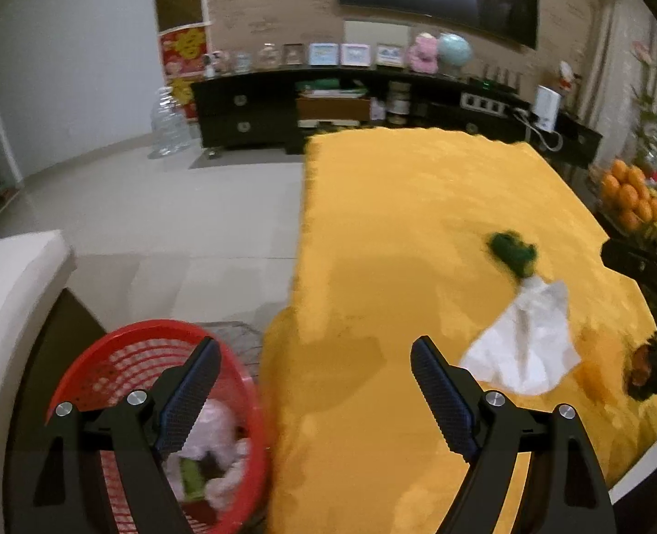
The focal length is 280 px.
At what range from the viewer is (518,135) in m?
1.111

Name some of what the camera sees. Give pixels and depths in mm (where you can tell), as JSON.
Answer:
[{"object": "dark scrap", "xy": [647, 370]}, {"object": "yellow tabletop", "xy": [406, 219], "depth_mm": 325}, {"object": "red basket", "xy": [88, 367], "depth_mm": 182}]

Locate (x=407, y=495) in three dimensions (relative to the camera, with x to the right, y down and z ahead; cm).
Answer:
(5.3, 14.5, 13.2)

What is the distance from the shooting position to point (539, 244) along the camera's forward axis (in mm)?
302

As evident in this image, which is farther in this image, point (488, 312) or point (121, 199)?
point (121, 199)

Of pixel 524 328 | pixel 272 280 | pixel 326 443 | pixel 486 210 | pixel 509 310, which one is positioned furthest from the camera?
pixel 272 280

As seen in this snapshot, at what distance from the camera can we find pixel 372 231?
308 millimetres

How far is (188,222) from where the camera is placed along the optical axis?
97.4 centimetres

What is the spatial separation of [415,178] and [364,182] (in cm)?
8.2

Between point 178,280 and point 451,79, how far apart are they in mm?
1418

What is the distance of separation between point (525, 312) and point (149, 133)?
2.278 meters

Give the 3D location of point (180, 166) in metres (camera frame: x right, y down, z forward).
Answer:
(-0.794, -0.544, 1.316)

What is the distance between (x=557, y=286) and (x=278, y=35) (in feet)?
5.729

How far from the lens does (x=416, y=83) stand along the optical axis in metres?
1.095

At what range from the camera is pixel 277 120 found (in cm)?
121.8

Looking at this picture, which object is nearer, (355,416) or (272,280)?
(355,416)

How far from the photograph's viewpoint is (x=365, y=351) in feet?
0.686

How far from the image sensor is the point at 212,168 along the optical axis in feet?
4.166
